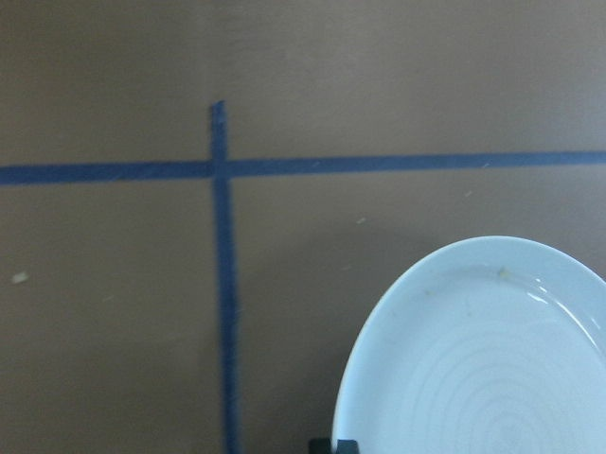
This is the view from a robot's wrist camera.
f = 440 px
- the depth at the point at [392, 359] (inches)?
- Depth: 8.0 in.
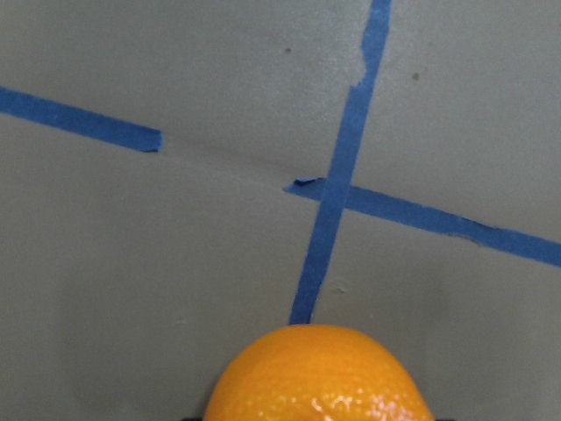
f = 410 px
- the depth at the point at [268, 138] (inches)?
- Depth: 6.4 in.
